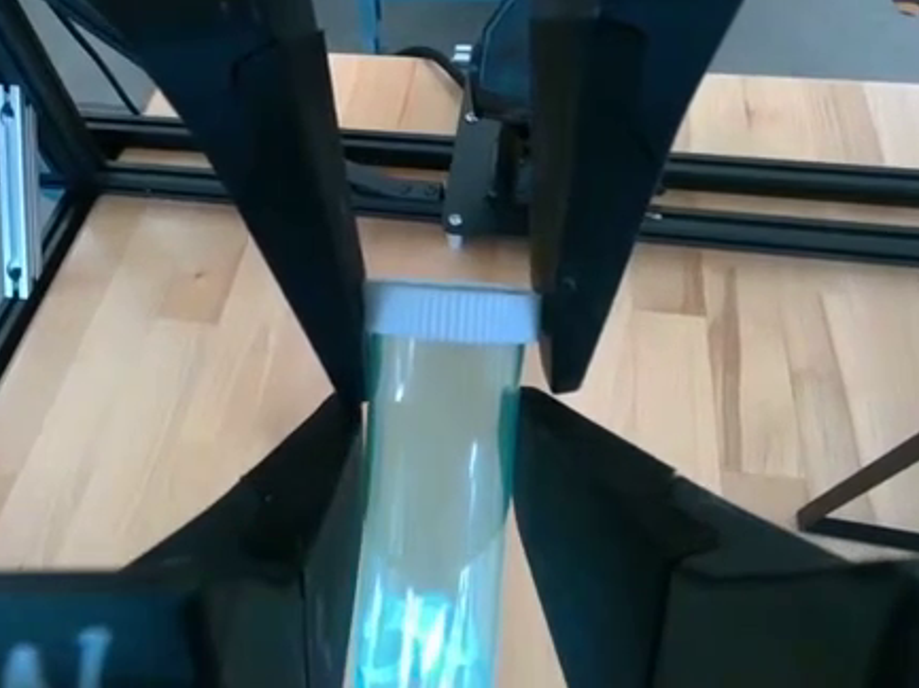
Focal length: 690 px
The straight-line distance between the gripper tips and the pale green bottle located at [438, 459] is 1.7 cm.
